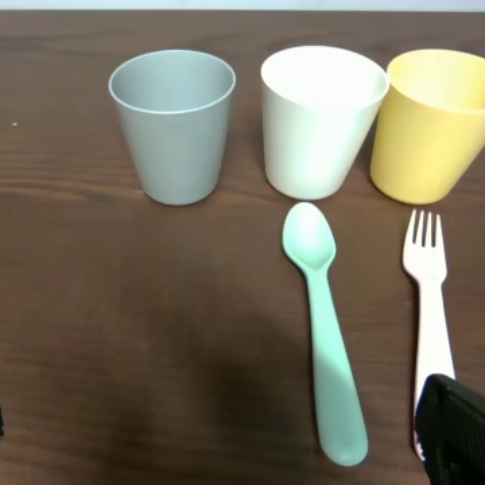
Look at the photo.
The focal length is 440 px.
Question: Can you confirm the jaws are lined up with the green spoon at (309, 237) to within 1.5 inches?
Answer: Nope

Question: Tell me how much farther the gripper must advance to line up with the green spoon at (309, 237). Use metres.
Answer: Close to 0.184 metres.

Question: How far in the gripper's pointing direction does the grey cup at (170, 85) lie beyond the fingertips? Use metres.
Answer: 0.248 metres ahead.

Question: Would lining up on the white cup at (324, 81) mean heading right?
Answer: Yep

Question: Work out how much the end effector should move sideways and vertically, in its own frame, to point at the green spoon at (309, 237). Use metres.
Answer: Shift 0.069 metres to the right and 0.048 metres down.

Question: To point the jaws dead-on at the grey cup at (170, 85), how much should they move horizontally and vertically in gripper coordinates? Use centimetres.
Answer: To line the gripper up with the grey cup at (170, 85) in its own frame, it should move 2.2 centimetres to the left and 3.7 centimetres up.

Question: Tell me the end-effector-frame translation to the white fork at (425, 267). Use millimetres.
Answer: Using the gripper's own axes, the move from the fingertips to the white fork at (425, 267) is 138 millimetres to the right, 59 millimetres down and 164 millimetres forward.

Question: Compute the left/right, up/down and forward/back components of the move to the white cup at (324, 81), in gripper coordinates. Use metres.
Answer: Using the gripper's own axes, the move from the fingertips to the white cup at (324, 81) is 0.085 metres to the right, 0.040 metres up and 0.253 metres forward.

